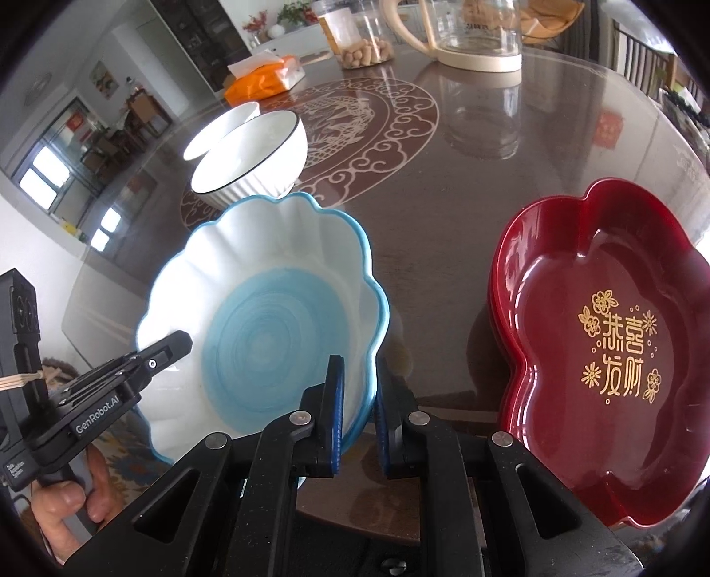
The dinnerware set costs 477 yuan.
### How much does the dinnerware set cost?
477 yuan

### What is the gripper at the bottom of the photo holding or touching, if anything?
Its jaws are at the rim of the scalloped white and blue dish.

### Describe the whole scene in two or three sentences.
A gripper reaches over a glossy brown table towards a scalloped white and blue dish, with a red dish bearing gold Chinese characters to the right. Behind them are white bowls, an orange packet, a jar and a clear pitcher. Another gripper, held by a hand, comes in from the left, and a bright room can be seen in the background.

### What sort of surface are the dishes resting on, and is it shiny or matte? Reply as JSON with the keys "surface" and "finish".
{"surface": "table", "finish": "shiny"}

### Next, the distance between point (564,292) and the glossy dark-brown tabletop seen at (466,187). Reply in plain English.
My estimate is 11.0cm.

